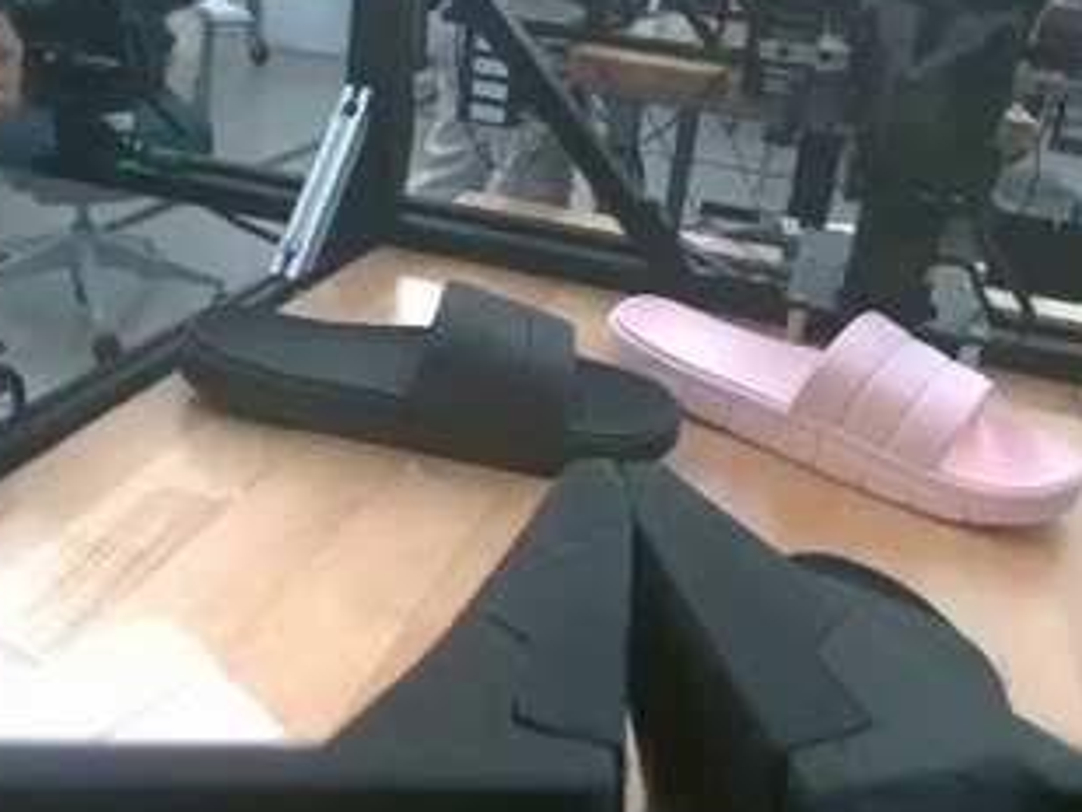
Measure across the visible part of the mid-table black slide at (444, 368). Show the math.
Physical size ≈ 23.3 cm
Edges: (197, 320), (678, 415)
Size in pixels = √((678 − 197)² + (415 − 320)²) = 490 px
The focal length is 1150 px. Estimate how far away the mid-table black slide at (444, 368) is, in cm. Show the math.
Distance from the camera = focal length × physical size ÷ size in pixels = 1150 × 23.3 ÷ 490 = 54.7 cm
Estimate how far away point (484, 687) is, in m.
0.064
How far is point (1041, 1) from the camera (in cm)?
53.6
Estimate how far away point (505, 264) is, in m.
0.790
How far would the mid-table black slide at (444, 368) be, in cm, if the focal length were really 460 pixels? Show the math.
Distance from the camera = focal length × physical size ÷ size in pixels = 460 × 23.3 ÷ 490 = 21.9 cm
